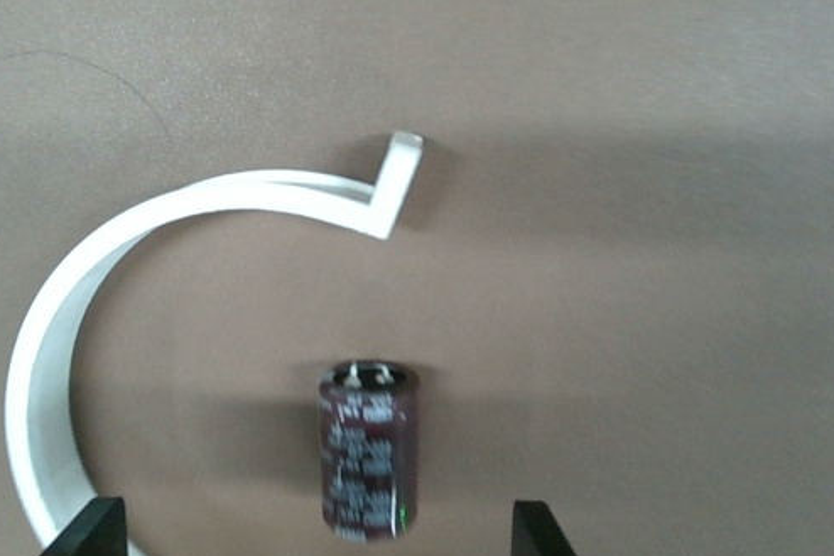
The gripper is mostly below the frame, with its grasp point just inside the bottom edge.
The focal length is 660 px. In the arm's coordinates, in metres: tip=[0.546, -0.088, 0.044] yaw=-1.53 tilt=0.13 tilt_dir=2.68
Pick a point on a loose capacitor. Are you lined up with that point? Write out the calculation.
Loose capacitor: pixel (367, 452)
Spot straight below the gripper: (330, 485)
Gap right in the picture: about 0.010 m
Gap up in the picture: about 0.012 m
Picture right, in the arm's axes = (cos(yaw), sin(yaw)) = (cos(-1.53), sin(-1.53)) = (0.041, -0.999)
Picture up, in the arm's axes = (-sin(yaw), cos(yaw)) = (0.999, 0.041)
Move = gap right * picture right + gap up * picture up = 0.010 * (0.041, -0.999) + 0.012 * (0.999, 0.041) = (0.012, -0.009) m
Target = tip + move = (0.546, -0.088) + (0.012, -0.009) = (0.558, -0.097) m
Length of the move = sqrt(0.012^2 + (-0.009)^2) = 0.015 m
Lined up (within 0.02 m)? 0.015 < 0.02, so yes
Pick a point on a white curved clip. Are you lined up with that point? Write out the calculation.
White curved clip: pixel (61, 367)
Spot straight below the gripper: (330, 485)
Gap right in the picture: about -0.089 m
Gap up in the picture: about 0.028 m
Picture right, in the arm's axes = (cos(yaw), sin(yaw)) = (cos(-1.53), sin(-1.53)) = (0.041, -0.999)
Picture up, in the arm's axes = (-sin(yaw), cos(yaw)) = (0.999, 0.041)
Move = gap right * picture right + gap up * picture up = -0.089 * (0.041, -0.999) + 0.028 * (0.999, 0.041) = (0.024, 0.090) m
Target = tip + move = (0.546, -0.088) + (0.024, 0.090) = (0.570, 0.002) m
Length of the move = sqrt(0.024^2 + 0.090^2) = 0.093 m
Lined up (within 0.02 m)? 0.093 >= 0.02, so no
